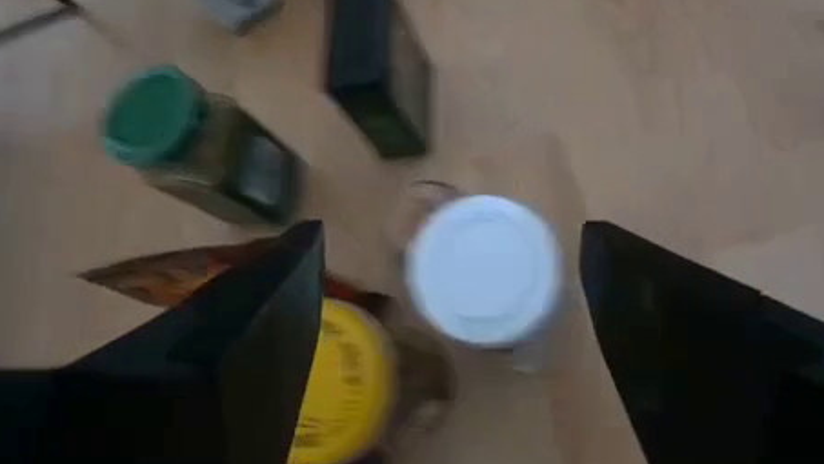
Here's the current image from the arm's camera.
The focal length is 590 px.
1. Would the left-right distance between the white lid located at (482, 253) and the yellow lid located at (346, 406) start shrinking if the white lid located at (482, 253) rolled toward the left of the picture?
A) no
B) yes
B
2. Listing them right to left as the camera sees them, which should I name first, the white lid located at (482, 253) or the green lid located at (155, 113)?
A) the green lid
B) the white lid
B
3. Suppose I mirror this picture across its horizontal axis. Would the green lid located at (155, 113) then appear on the left or right?
A) right
B) left
B
